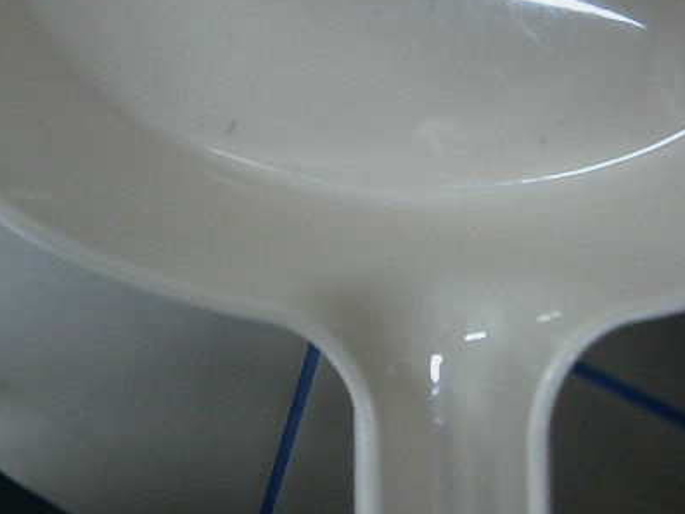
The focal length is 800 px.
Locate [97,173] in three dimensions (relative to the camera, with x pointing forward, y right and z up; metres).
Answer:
(0.168, -0.050, 0.017)

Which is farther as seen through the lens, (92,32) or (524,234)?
(92,32)

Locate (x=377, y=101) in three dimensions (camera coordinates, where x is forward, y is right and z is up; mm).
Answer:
(180, 8, 35)

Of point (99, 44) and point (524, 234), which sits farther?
point (99, 44)

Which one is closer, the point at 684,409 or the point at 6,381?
the point at 684,409

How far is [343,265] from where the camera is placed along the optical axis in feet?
0.527

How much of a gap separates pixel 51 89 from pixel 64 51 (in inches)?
0.46

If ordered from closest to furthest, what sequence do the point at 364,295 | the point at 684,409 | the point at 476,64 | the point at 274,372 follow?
the point at 364,295
the point at 476,64
the point at 684,409
the point at 274,372

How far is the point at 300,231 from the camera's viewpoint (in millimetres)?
170

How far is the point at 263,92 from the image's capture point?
0.601 ft

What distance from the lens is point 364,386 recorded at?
142 mm

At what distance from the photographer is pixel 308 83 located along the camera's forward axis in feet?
0.596

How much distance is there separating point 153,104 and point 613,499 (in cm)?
44.7

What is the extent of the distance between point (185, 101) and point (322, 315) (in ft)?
0.221

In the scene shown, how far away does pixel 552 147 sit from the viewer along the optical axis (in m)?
0.175

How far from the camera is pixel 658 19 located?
170mm

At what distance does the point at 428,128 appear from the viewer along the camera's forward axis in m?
0.179

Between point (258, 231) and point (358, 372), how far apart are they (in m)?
0.042

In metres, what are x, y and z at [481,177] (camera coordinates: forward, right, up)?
(0.178, 0.031, 0.018)

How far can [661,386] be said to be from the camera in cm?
47.1

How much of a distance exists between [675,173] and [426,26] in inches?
2.46

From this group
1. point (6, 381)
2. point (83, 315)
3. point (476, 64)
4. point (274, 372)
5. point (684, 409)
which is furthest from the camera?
point (6, 381)

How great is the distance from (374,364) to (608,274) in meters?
0.047
